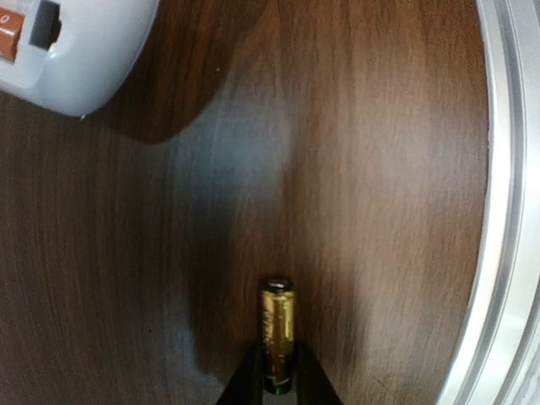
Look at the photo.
gripper cam: up or down to line up with the aluminium rail @ (498, 254)?
Up, in the camera frame.
Relative to the gripper, how far over to the left or right is the aluminium rail @ (498, 254)? Roughly is fine.
Maybe 9 cm right.
Tell me how far the end effector's fingertips are from the golden battery @ (276, 344). Roughly is fine.
Around 1 cm to the golden battery @ (276, 344).
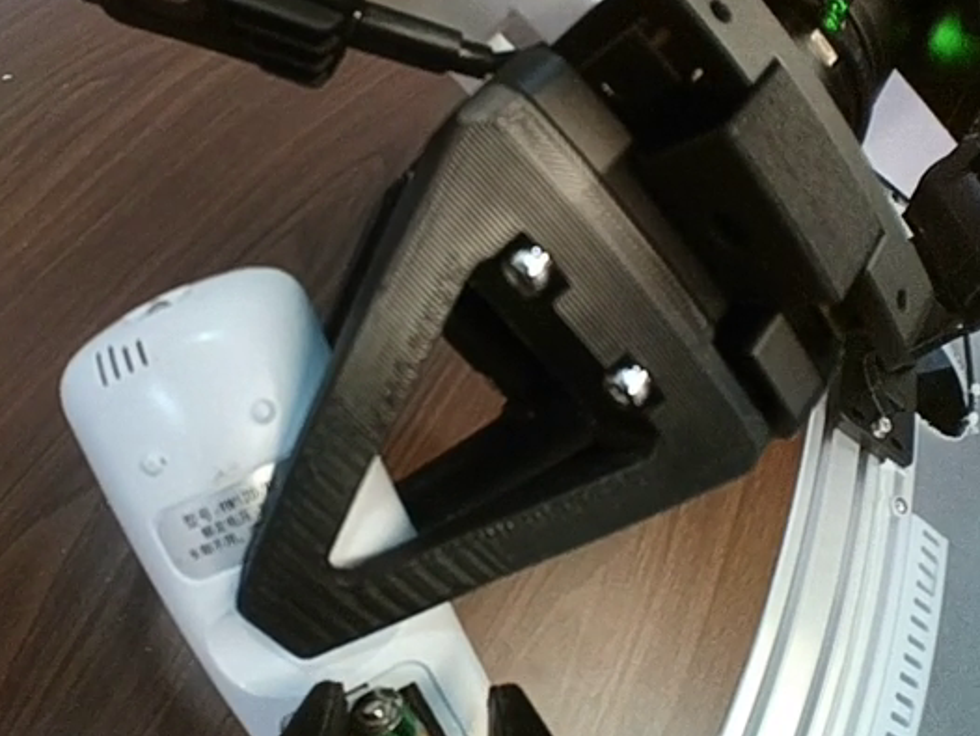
gripper cam: up or down to line up with the remote control @ (181, 422)?
Up, in the camera frame.
Relative to the gripper, how far over to the left or right is the remote control @ (181, 422)? Roughly is fine.
Maybe 3 cm left.
